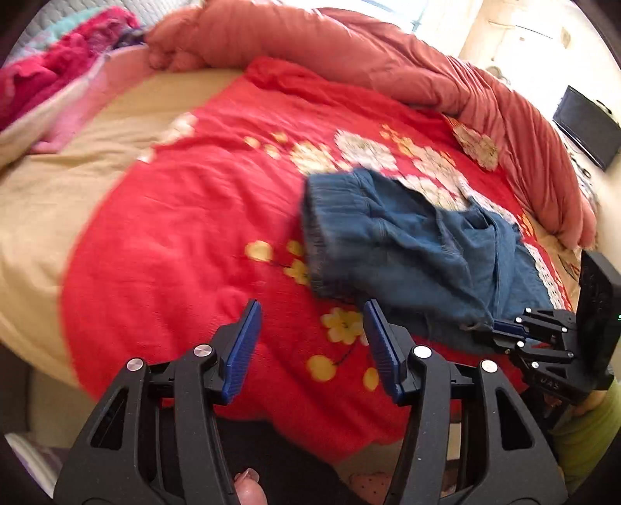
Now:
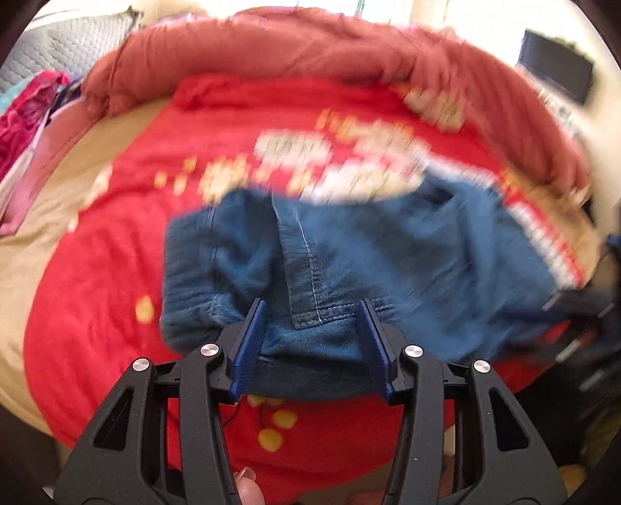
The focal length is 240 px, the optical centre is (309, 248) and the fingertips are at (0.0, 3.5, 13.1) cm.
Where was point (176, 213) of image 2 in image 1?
[278, 175]
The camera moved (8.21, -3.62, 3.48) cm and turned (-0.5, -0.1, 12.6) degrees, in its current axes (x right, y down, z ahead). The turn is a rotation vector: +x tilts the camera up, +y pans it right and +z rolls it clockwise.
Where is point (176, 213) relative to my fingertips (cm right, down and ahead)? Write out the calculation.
Same point in image 1: (278, 175)
Lens distortion: too large to triangulate
Depth ≈ 21.4 cm
Right of the camera ≈ -13.5 cm
Down from the camera ≈ -3.6 cm
Offset = (right, down, depth) - fingertips = (-13.5, -3.6, 21.4) - (0.0, 3.5, 13.1) = (-13.5, -7.1, 8.3) cm
Between the fingers? no
